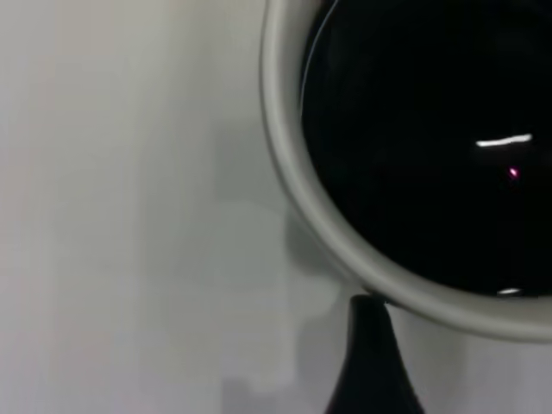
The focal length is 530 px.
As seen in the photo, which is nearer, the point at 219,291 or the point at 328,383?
the point at 328,383

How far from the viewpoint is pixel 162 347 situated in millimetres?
196

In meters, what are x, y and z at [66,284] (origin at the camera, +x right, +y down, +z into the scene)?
(-0.082, 0.027, 0.202)

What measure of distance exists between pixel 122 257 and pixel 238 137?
62mm

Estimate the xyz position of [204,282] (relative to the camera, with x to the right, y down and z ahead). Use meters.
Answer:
(-0.028, 0.025, 0.193)

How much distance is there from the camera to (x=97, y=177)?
0.655 feet

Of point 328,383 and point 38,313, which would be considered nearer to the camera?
point 328,383

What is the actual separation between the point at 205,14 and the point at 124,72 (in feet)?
0.123

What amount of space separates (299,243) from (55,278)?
0.095 metres

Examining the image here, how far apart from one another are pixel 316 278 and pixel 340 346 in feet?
0.274

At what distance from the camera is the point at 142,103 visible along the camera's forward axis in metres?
0.199

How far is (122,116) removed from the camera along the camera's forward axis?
200mm

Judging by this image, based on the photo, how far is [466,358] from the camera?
0.587 ft

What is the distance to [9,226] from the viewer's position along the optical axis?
206 mm

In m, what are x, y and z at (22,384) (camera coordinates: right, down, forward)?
(-0.100, 0.066, 0.207)

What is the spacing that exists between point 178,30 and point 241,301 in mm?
101

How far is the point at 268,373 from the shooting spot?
19.0 centimetres

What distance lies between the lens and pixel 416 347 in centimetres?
18.4

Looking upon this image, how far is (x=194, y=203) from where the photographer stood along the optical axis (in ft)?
0.633

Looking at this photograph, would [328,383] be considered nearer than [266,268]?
Yes

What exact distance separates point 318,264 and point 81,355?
9.7 cm
